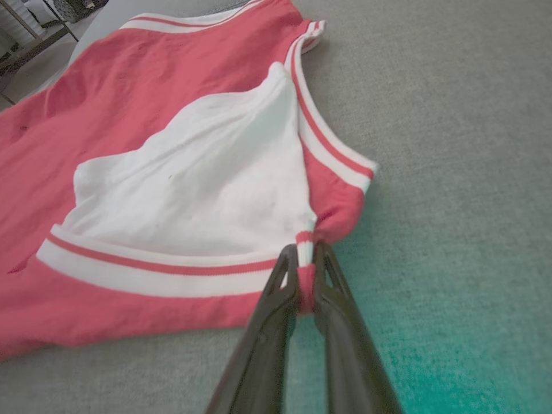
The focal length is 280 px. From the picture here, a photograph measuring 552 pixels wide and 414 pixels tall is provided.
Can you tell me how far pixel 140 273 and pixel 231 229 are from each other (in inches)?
1.78

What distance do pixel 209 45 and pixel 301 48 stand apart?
0.248 ft

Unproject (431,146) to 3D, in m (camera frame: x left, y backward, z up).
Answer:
(-0.072, -0.127, 0.028)

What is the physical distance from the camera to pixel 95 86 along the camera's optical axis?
25.2cm

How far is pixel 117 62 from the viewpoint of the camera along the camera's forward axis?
0.25 m

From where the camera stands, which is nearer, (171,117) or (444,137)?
(444,137)

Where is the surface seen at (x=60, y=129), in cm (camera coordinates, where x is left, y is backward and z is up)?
(17.3, -24.4, 6.2)

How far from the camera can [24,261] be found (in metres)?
0.17

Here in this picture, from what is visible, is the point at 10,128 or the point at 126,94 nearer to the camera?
the point at 126,94

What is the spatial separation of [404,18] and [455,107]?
9.8 centimetres

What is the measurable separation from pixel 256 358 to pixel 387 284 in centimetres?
6.3

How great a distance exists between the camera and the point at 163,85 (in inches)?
8.55

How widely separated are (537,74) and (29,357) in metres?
0.29

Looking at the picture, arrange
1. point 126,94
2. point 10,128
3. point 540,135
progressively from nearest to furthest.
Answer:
point 540,135 → point 126,94 → point 10,128

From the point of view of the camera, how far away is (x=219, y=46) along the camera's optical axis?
214mm

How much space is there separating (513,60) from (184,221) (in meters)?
0.19

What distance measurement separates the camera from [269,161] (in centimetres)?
13.8

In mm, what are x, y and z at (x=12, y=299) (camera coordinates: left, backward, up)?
(130, -144, -46)

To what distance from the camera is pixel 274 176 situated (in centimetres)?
13.1

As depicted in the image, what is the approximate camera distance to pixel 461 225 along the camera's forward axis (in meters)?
0.10

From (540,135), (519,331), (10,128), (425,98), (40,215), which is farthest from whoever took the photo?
(10,128)

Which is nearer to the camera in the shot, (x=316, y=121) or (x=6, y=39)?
(x=316, y=121)

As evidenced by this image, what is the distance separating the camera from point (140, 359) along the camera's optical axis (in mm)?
121
